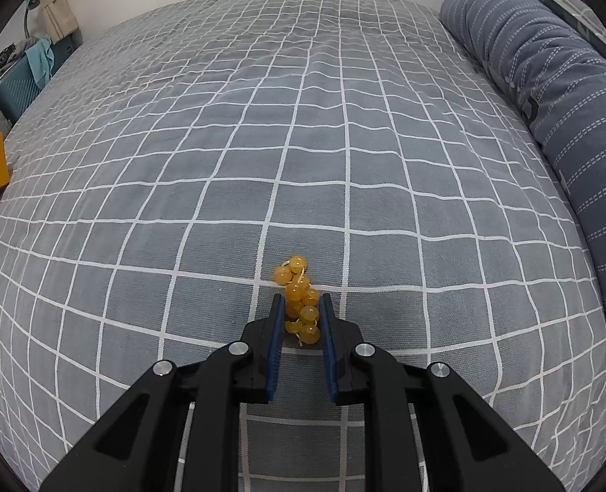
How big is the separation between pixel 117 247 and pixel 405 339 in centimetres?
19.2

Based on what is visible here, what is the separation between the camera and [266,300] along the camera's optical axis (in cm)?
12.7

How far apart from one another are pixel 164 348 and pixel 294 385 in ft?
0.238

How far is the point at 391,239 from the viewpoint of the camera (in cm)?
14.5

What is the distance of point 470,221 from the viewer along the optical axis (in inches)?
6.00

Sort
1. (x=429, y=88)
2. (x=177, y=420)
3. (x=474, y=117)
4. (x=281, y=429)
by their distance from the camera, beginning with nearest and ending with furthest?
(x=177, y=420) < (x=281, y=429) < (x=474, y=117) < (x=429, y=88)

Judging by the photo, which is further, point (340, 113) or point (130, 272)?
point (340, 113)

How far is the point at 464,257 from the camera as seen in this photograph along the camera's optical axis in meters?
0.138

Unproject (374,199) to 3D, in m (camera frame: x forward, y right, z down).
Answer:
(0.159, 0.048, -0.031)

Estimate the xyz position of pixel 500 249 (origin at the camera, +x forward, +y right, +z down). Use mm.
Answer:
(140, 147, 4)

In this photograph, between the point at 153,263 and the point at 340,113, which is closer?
the point at 153,263

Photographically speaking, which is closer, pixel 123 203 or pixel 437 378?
pixel 437 378

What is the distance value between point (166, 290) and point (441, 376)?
0.459 feet

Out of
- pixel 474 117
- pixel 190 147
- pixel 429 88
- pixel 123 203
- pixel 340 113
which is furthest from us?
pixel 429 88

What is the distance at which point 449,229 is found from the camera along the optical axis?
14.9cm

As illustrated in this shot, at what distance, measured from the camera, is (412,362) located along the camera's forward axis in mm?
110

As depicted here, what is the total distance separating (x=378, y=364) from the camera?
0.230 feet

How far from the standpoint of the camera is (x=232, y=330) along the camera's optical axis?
119 millimetres

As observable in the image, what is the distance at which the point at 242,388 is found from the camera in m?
0.063

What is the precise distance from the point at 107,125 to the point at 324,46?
34.4 centimetres

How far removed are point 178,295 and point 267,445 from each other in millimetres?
95

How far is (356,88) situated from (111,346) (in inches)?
12.84

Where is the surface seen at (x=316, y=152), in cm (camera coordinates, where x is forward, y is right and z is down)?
(18.0, 1.0, -7.2)
